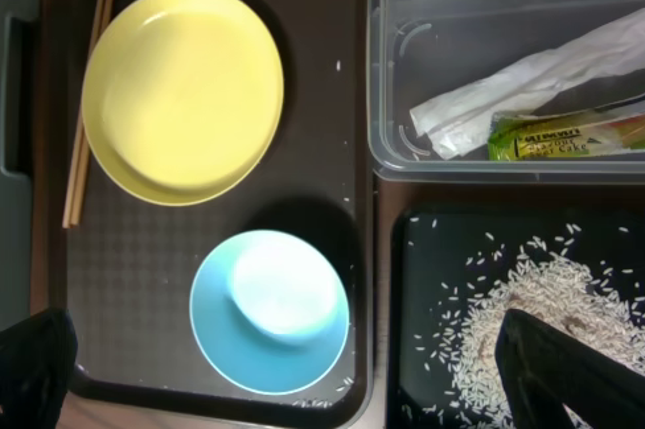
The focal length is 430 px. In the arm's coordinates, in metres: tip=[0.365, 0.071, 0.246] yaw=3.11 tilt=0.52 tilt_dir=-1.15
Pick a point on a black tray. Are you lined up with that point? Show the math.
Black tray: at (139, 244)
Where the gripper would land: (360, 245)
Error right in the picture ≈ -0.198 m
Error up in the picture ≈ -0.005 m
Picture right, in the arm's axes = (cos(yaw), sin(yaw)) = (cos(3.11), sin(3.11)) = (-1.000, 0.032)
Picture up, in the arm's axes = (-sin(yaw), cos(yaw)) = (-0.032, -1.000)
Move = error right × picture right + error up × picture up = -0.198 × (-1.000, 0.032) + (-0.005) × (-0.032, -1.000) = (0.198, -0.001) m
Target = tip + move = (0.365, 0.071) + (0.198, -0.001) = (0.563, 0.070) m
Length of the move = √(0.198² + (-0.001)²) = 0.198 m
Lined up (within 0.02 m)? 0.198 ≥ 0.02, so no
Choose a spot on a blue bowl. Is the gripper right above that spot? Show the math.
Blue bowl: at (274, 367)
Where the gripper would land: (360, 245)
Error right in the picture ≈ -0.064 m
Error up in the picture ≈ -0.094 m
Picture right, in the arm's axes = (cos(yaw), sin(yaw)) = (cos(3.11), sin(3.11)) = (-1.000, 0.032)
Picture up, in the arm's axes = (-sin(yaw), cos(yaw)) = (-0.032, -1.000)
Move = error right × picture right + error up × picture up = -0.064 × (-1.000, 0.032) + (-0.094) × (-0.032, -1.000) = (0.067, 0.092) m
Target = tip + move = (0.365, 0.071) + (0.067, 0.092) = (0.432, 0.163) m
Length of the move = √(0.067² + 0.092²) = 0.114 m
Lined up (within 0.02 m)? 0.114 ≥ 0.02, so no
